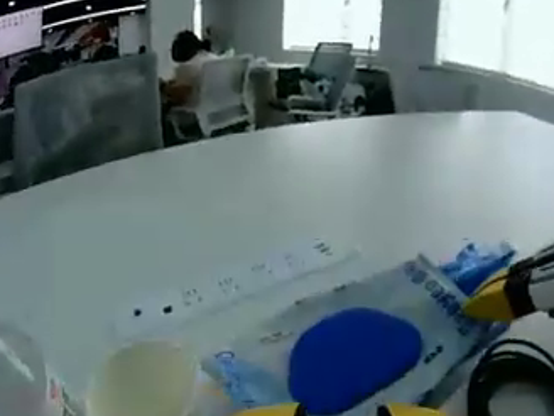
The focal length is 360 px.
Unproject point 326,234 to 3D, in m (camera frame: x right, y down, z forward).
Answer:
(0.063, 0.033, 0.452)

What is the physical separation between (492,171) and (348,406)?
55.0 cm

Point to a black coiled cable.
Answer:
[527,399]

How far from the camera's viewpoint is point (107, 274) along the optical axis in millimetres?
428

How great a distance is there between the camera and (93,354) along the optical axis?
312 millimetres

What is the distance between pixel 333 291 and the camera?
1.111ft

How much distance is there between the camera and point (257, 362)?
0.28 meters

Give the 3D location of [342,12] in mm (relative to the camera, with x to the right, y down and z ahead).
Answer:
(518, -1865, 3016)

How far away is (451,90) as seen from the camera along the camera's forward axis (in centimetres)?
220.7

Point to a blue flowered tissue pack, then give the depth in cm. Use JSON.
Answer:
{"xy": [478, 264], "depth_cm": 33.0}

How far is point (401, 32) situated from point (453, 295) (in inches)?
107.73

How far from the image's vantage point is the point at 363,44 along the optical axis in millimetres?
2896

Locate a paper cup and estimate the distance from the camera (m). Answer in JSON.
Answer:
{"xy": [147, 399], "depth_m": 0.197}

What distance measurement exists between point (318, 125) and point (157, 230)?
532 millimetres

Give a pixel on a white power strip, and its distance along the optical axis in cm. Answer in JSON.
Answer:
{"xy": [240, 281], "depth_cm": 38.9}

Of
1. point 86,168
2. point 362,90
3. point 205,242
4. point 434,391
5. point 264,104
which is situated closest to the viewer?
point 434,391

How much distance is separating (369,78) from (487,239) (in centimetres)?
202.9

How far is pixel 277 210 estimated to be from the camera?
52.0cm

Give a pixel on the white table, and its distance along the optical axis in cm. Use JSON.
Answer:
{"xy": [392, 180], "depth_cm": 57.8}

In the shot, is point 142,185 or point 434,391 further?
point 142,185

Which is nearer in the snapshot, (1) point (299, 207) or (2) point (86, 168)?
(1) point (299, 207)

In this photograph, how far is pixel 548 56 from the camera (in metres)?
1.53
